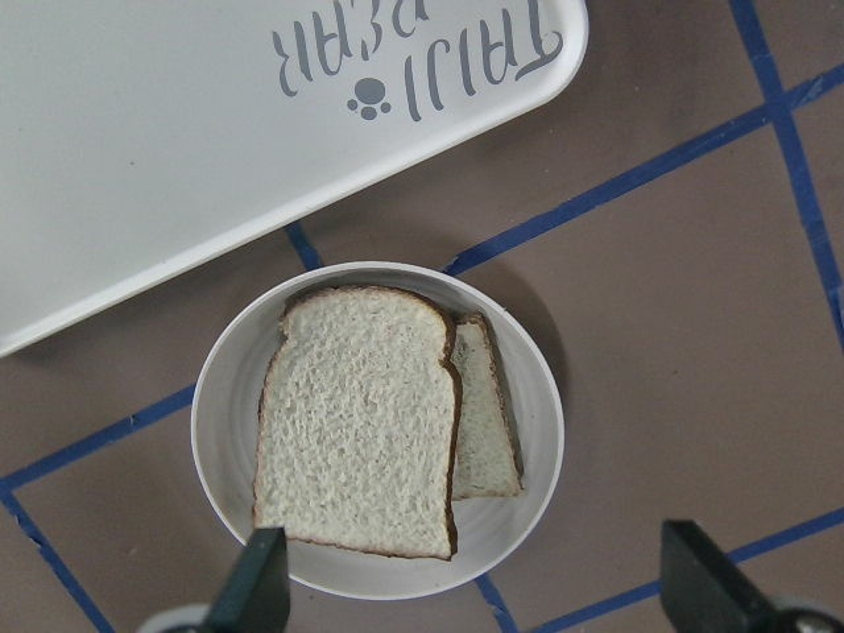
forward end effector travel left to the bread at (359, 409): 15 centimeters
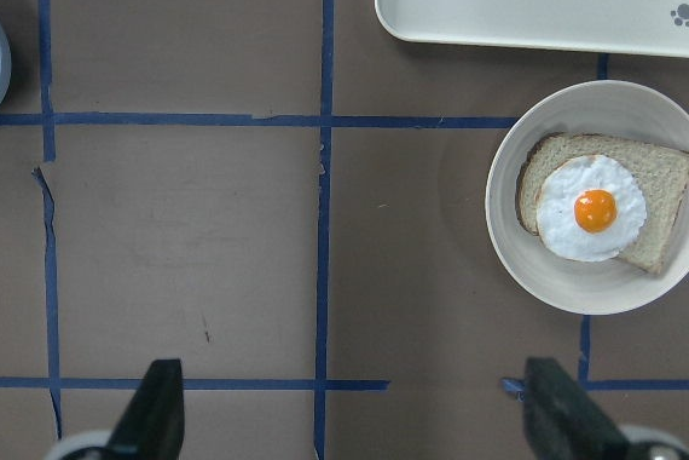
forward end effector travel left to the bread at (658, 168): 32 centimeters
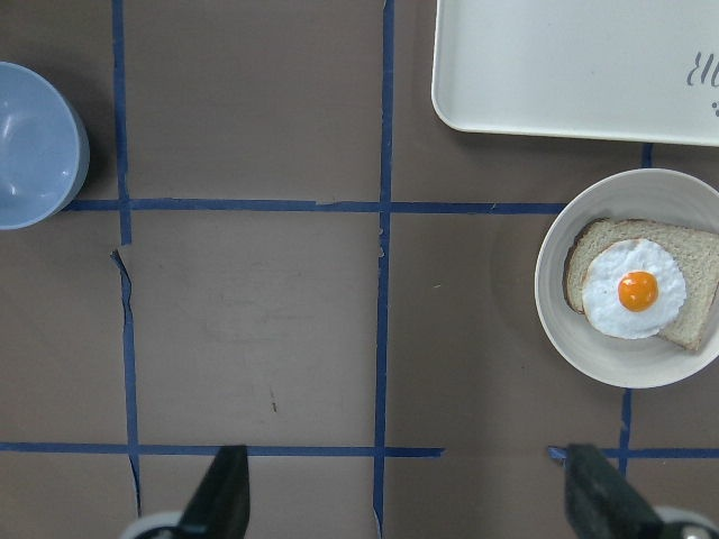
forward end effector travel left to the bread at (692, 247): 32 centimeters
